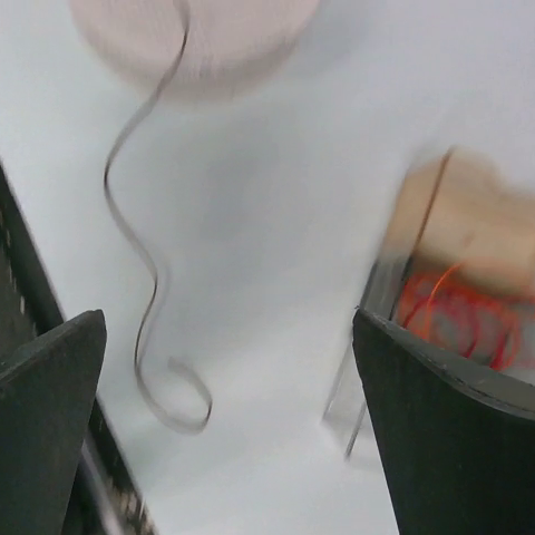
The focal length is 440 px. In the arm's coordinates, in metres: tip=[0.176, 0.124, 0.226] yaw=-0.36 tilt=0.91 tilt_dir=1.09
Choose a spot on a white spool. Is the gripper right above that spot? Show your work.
White spool: at (242, 39)
Where the gripper would land: (192, 295)
Error right in the image ≈ 0.031 m
Error up in the image ≈ 0.178 m
Image right, in the arm's axes = (cos(yaw), sin(yaw)) = (cos(-0.36), sin(-0.36)) = (0.936, -0.352)
Image up, in the arm's axes = (-sin(yaw), cos(yaw)) = (0.352, 0.936)
Move = error right * image right + error up * image up = 0.031 * (0.936, -0.352) + 0.178 * (0.352, 0.936) = (0.092, 0.156) m
Target = tip + move = (0.176, 0.124) + (0.092, 0.156) = (0.268, 0.280) m
Length of the move = sqrt(0.092^2 + 0.156^2) = 0.181 m
Lined up (within 0.02 m)? 0.181 >= 0.02, so no
